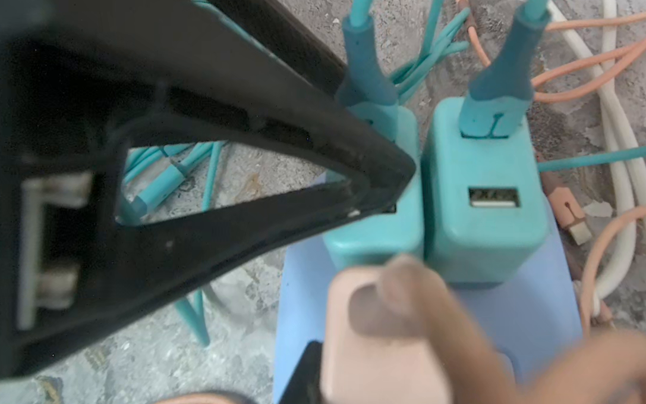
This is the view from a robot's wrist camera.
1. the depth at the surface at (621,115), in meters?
About 0.164 m.
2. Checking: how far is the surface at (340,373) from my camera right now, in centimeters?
It's 8.0 cm away.
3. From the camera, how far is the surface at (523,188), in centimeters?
Roughly 9.0 cm from the viewpoint.
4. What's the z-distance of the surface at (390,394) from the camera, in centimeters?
Somewhere near 7.8 cm.
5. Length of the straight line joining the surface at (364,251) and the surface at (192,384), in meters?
My estimate is 0.116 m.
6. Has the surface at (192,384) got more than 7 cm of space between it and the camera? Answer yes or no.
yes
